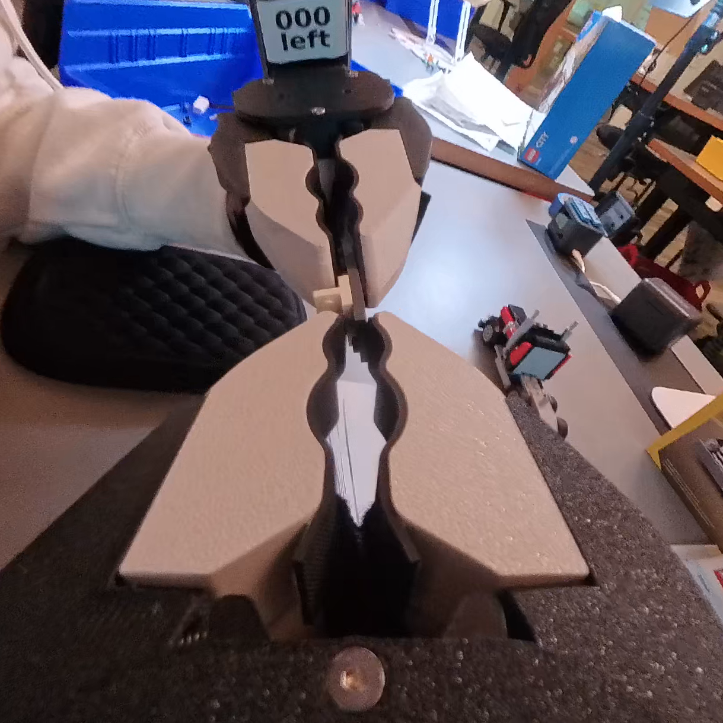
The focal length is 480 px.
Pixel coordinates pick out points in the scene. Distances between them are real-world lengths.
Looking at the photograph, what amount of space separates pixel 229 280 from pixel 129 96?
27.3cm

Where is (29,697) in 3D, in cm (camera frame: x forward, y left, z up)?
(5.3, 3.6, -3.6)

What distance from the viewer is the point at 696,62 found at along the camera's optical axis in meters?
4.711

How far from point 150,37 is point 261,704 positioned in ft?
1.871

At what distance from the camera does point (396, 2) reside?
141.3cm

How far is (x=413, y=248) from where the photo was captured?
52.6 centimetres

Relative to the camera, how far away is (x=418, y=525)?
0.234 feet

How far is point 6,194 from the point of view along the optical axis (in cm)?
29.0

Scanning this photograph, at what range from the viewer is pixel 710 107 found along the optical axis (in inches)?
108.42

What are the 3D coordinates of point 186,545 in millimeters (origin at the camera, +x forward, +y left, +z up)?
(68, 25, -26)

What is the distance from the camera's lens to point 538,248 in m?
0.661

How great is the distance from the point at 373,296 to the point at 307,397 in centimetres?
6.3

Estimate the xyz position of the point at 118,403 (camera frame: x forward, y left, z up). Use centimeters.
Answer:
(27.4, 13.9, -2.3)

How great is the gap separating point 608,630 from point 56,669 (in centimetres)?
6.5

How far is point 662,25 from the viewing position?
7.891 feet

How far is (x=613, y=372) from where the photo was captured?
0.507 metres
